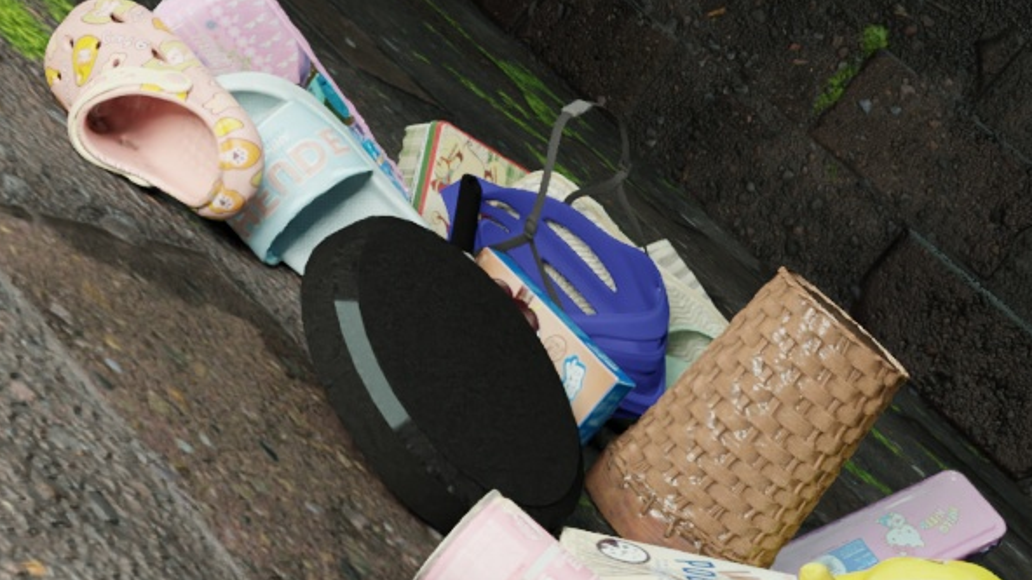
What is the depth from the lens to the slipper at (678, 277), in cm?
137.8
